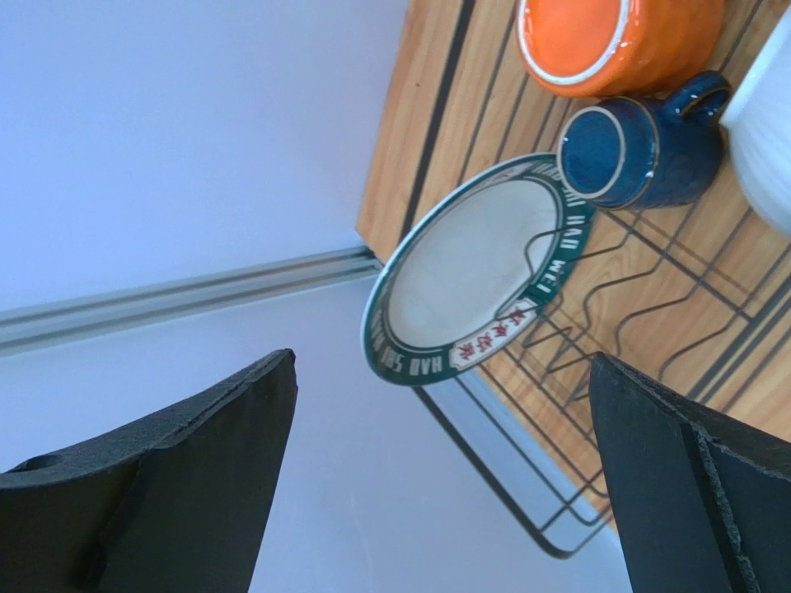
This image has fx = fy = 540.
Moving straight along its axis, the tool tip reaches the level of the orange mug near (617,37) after 19.1 centimeters.
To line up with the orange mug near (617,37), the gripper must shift right.
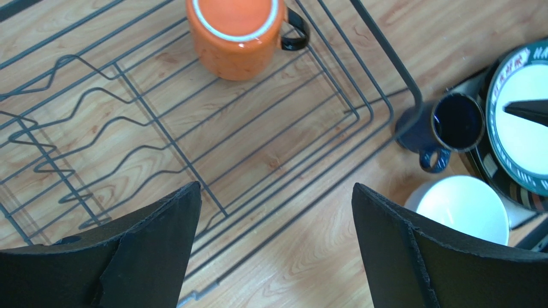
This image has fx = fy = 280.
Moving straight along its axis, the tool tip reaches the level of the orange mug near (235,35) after 14.2 centimeters.
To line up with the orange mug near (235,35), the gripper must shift left.
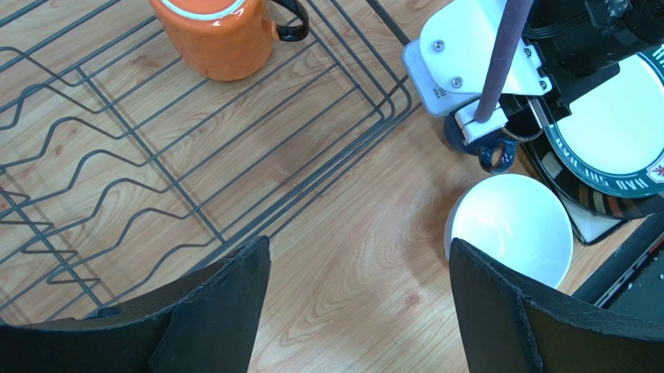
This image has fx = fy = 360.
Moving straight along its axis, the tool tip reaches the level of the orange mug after 18.2 centimeters.
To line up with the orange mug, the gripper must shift left.
